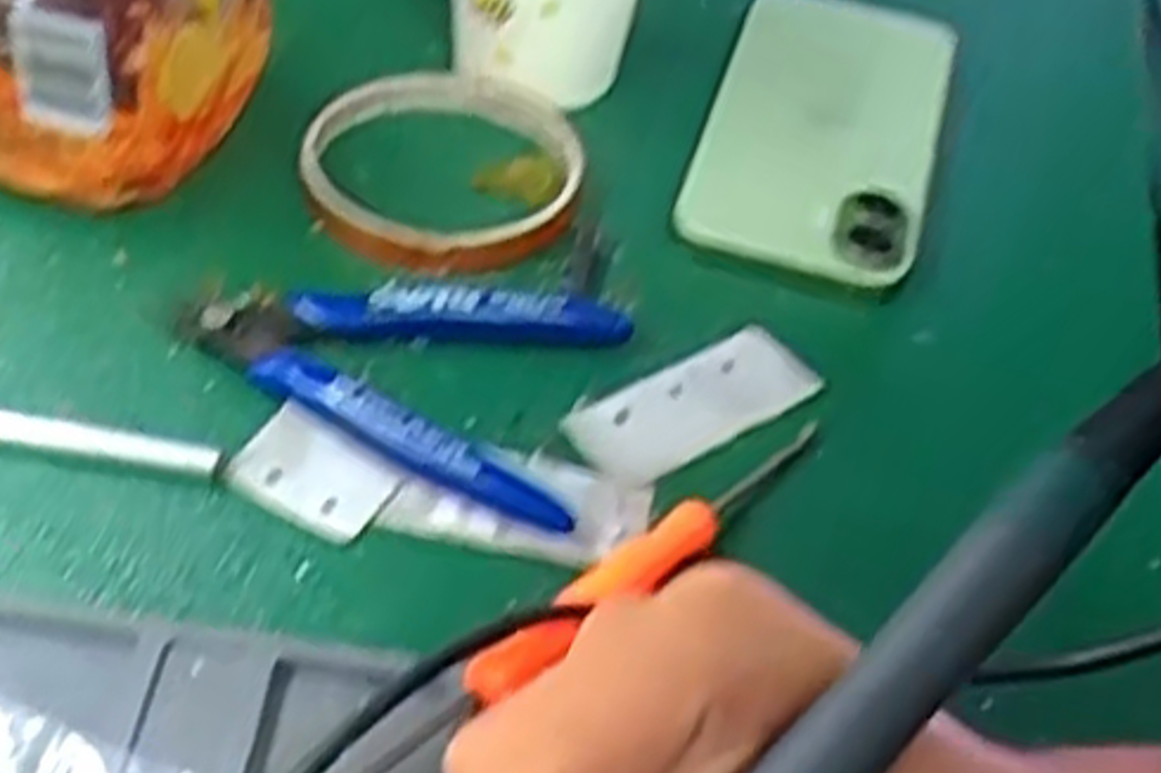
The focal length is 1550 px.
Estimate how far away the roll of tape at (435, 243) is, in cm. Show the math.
Edges: (296, 171), (587, 171)
Physical span across the line of sight ≈ 8.7 cm
Span in the image = 587 − 296 = 291 px
Distance = focal length × physical span ÷ span in the image = 1550 × 8.7 ÷ 291 = 46.3 cm
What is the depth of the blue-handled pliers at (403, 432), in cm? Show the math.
Edges: (198, 301), (560, 536)
Physical span across the line of sight ≈ 11.2 cm
Span in the image = √((560 − 198)² + (536 − 301)²) = 432 px
Distance = focal length × physical span ÷ span in the image = 1550 × 11.2 ÷ 432 = 40.2 cm
